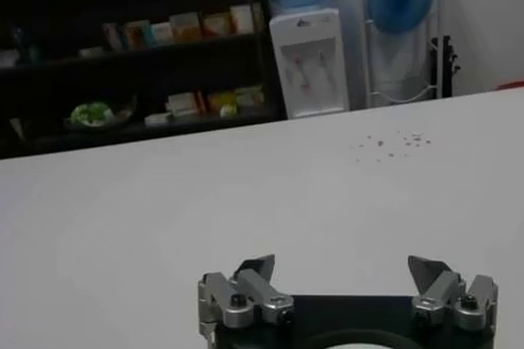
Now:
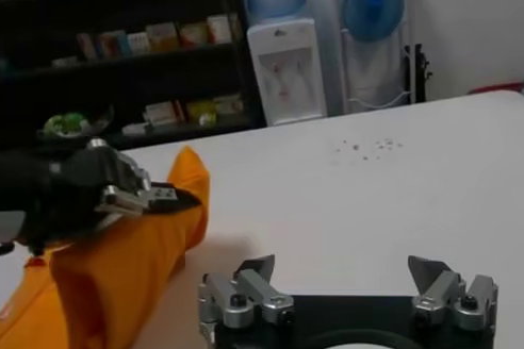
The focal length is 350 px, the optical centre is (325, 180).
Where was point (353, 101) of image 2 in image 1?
[376, 95]
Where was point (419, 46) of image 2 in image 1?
[447, 38]
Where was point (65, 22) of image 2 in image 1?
[92, 12]
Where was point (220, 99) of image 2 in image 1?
[242, 90]
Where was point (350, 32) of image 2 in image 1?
[375, 23]
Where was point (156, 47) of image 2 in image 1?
[178, 37]
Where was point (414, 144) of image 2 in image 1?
[444, 141]
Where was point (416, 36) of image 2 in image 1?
[445, 28]
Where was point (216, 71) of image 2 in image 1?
[238, 62]
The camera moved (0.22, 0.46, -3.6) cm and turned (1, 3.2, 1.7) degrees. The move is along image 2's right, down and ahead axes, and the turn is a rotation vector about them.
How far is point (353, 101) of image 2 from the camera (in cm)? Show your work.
Match in image 1: (376, 95)
Lens distortion: small
Without the rotation = (376, 95) rotated by (-1, -3.2, -1.7) degrees = (354, 101)
Disparity in x = 354 - 353 = 1 px, too small to triangulate
Depth: about 194.1 cm
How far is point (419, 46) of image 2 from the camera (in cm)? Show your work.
Match in image 1: (447, 38)
Lens distortion: small
Without the rotation = (447, 38) rotated by (-1, -3.2, -1.7) degrees = (421, 44)
Disparity in x = 421 - 419 = 2 px, too small to triangulate
Depth: about 183.9 cm
